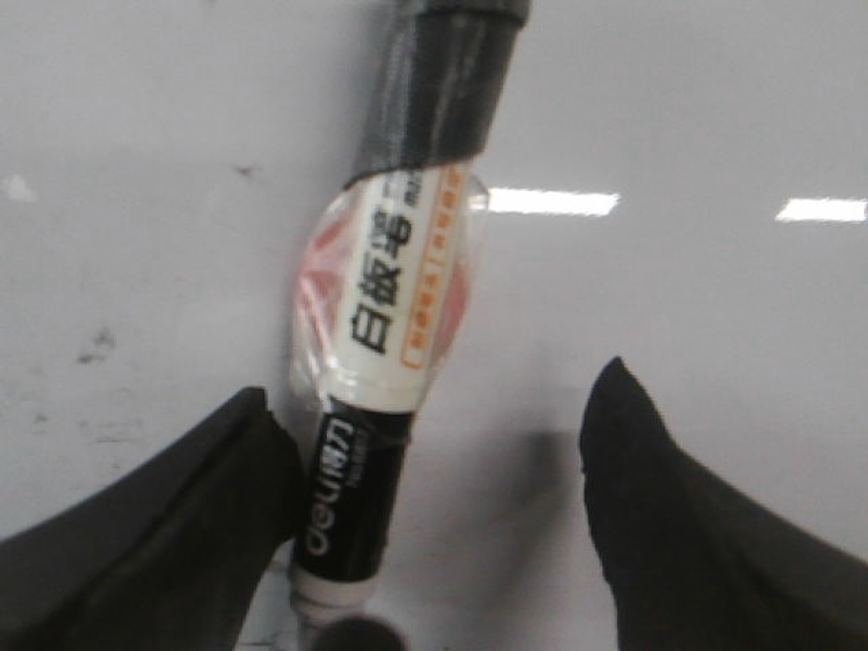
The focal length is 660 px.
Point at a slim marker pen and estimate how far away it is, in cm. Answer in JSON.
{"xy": [381, 294], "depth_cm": 10.1}
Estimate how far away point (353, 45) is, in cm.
12.2
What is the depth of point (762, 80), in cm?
13.4
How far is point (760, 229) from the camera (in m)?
0.136
